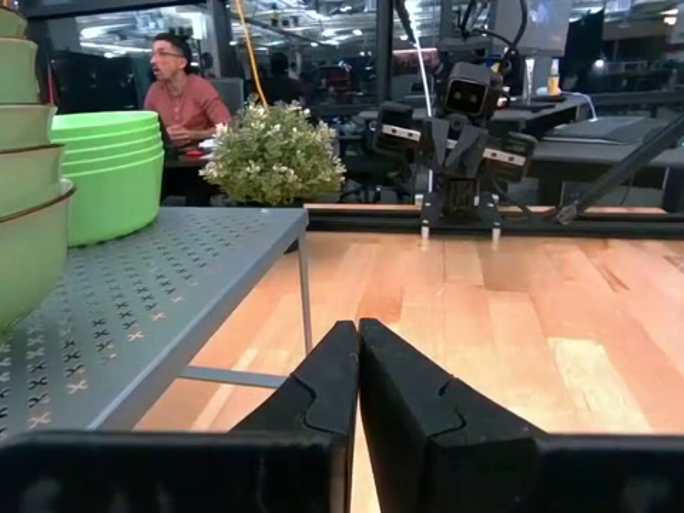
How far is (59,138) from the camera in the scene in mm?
238

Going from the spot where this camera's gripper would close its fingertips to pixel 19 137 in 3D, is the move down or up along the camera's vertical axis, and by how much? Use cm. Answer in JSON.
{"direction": "up", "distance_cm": 5.8}

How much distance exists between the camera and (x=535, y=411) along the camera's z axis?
35.8 cm

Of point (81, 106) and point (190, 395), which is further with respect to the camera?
point (81, 106)

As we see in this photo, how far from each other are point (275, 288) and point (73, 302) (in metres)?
0.37

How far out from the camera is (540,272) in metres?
0.58

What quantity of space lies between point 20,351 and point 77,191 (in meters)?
0.11

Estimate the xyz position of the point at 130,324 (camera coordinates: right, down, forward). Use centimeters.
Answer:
(-8.8, 2.8, 18.7)

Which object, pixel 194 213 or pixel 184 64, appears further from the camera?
pixel 184 64

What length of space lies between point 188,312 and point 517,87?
1269 mm

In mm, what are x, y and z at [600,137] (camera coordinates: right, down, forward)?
(589, -272, 1084)

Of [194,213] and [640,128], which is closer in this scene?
[194,213]

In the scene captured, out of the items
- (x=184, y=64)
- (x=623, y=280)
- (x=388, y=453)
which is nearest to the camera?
(x=388, y=453)

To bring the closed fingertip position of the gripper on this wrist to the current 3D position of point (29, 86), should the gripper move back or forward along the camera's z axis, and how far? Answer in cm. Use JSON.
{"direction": "forward", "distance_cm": 3.5}

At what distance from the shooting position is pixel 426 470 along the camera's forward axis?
0.199 feet

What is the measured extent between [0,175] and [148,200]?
15.1 centimetres

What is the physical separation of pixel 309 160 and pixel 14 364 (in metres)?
0.49

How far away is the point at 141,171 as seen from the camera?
0.891ft

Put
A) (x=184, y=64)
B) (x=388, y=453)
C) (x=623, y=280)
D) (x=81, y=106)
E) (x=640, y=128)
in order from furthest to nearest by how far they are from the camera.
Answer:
(x=81, y=106), (x=184, y=64), (x=640, y=128), (x=623, y=280), (x=388, y=453)

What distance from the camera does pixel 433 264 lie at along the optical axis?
2.029 ft

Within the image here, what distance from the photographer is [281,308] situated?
0.53m

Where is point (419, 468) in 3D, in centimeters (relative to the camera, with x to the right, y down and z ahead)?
(1.1, 2.9, 6.4)

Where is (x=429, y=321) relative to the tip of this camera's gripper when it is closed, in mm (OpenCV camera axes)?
(86, 47, 371)

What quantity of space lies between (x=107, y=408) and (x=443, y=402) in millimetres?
117

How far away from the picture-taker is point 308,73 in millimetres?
3186

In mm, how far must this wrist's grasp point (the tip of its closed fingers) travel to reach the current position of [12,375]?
132

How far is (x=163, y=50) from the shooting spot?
2.28 meters
